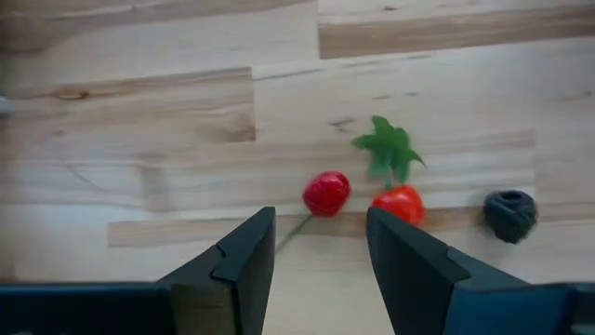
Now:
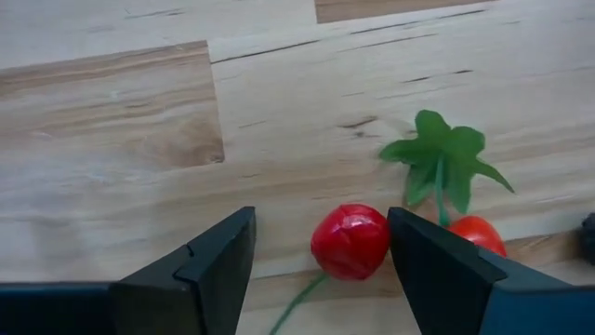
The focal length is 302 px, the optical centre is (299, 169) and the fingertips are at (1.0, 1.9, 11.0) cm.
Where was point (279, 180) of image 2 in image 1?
[289, 154]
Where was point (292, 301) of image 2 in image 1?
[289, 233]
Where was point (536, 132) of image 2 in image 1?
[460, 137]
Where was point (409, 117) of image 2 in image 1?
[370, 120]
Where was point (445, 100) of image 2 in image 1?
[399, 111]
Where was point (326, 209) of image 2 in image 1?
[315, 173]
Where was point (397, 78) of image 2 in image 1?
[369, 96]
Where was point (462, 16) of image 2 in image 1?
[414, 59]
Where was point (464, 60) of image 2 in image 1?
[413, 87]
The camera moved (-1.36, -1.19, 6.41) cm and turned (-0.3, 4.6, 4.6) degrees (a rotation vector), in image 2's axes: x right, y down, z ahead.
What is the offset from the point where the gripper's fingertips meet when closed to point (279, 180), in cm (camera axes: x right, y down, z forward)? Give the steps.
Same point in image 1: (289, 154)
Lens distortion: small
With the camera's turn undone = (289, 154) rotated by (0.3, -4.6, -4.6) degrees = (263, 154)
Shift in y = 154 − 180 = -26 px
Pixels from centre = 154 − 169 = -15 px
Depth = (focal length × move down − pixels from centre × move ahead) / shift = (302 × (-1.19) − (-15) × 6.41) / (-26) = (-359.38 − (-96.15)) / (-26) = -263.23 / (-26) = 10.1 cm
Right of the camera = (x − centre x) × depth / focal length = (279 − 299) × 10.1 / 302 = -0.7 cm
Down from the camera = (y − centre y) × depth / focal length = (180 − 169) × 10.1 / 302 = 0.4 cm
From the fingertips = (right, down, depth) − fingertips = (-0.7, 0.4, 10.1) − (1.0, 1.9, 11.0) = (-1.7, -1.5, -0.9) cm
Would the fingertips close on that exact spot? maybe
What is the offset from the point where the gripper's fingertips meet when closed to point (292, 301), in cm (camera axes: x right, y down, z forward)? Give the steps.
Same point in image 1: (289, 233)
Lens distortion: small
With the camera's turn undone = (289, 233) rotated by (0.3, -4.6, -4.6) degrees = (270, 233)
Shift in y = 233 − 301 = -68 px
Pixels from centre = 233 − 169 = 64 px
Depth = (focal length × move down − pixels from centre × move ahead) / shift = (302 × (-1.19) − 64 × 6.41) / (-68) = (-359.38 − 410.24) / (-68) = -769.62 / (-68) = 11.3 cm
Right of the camera = (x − centre x) × depth / focal length = (292 − 299) × 11.3 / 302 = -0.3 cm
Down from the camera = (y − centre y) × depth / focal length = (301 − 169) × 11.3 / 302 = 4.9 cm
From the fingertips = (right, down, depth) − fingertips = (-0.3, 4.9, 11.3) − (1.0, 1.9, 11.0) = (-1.3, 3.0, 0.3) cm
Would the fingertips close on that exact spot? no
